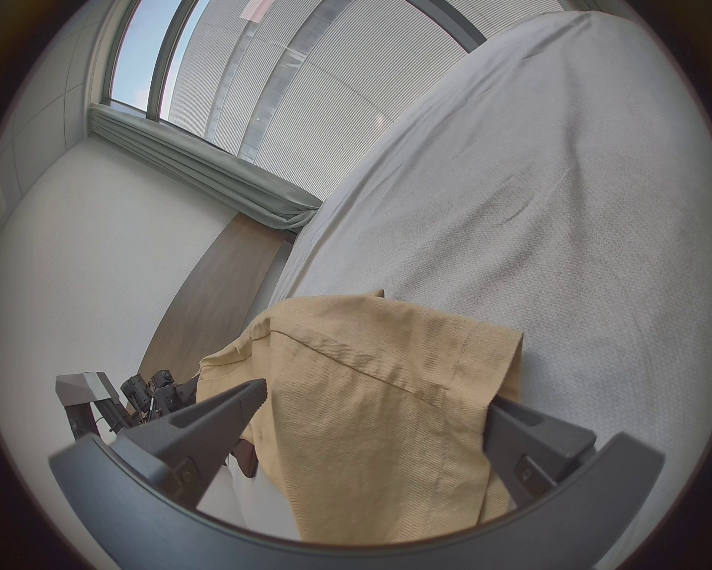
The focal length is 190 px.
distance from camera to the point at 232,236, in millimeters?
1088 mm
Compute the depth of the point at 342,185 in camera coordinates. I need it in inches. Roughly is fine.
36 in
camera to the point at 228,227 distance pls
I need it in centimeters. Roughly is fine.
109 cm
